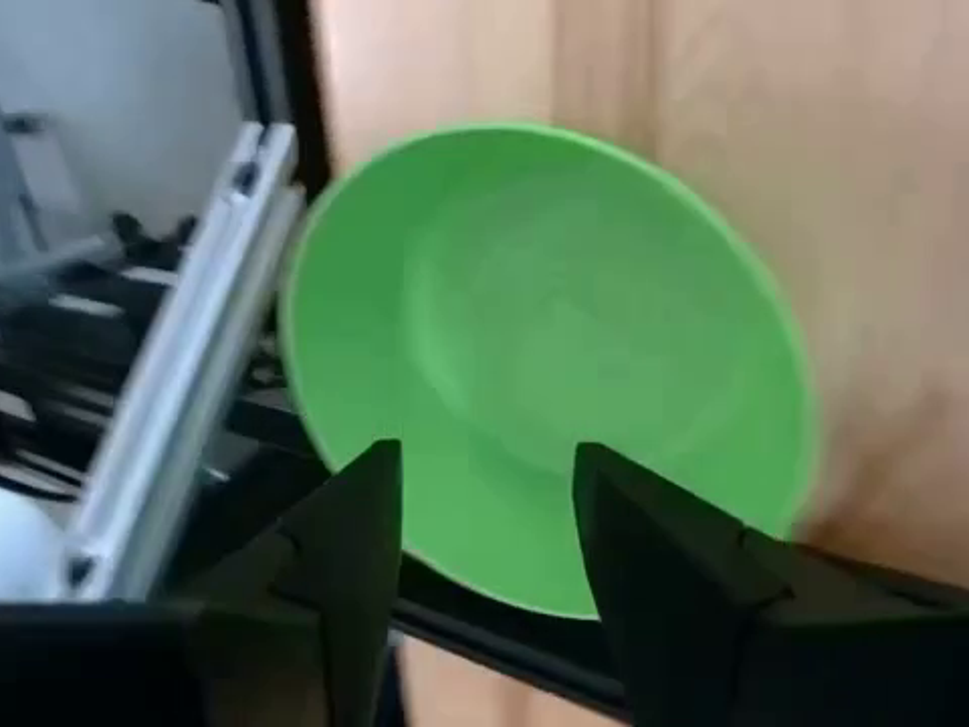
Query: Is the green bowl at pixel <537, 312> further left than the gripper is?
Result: no
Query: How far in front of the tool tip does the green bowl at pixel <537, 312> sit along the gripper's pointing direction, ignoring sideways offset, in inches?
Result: about 2.9 in
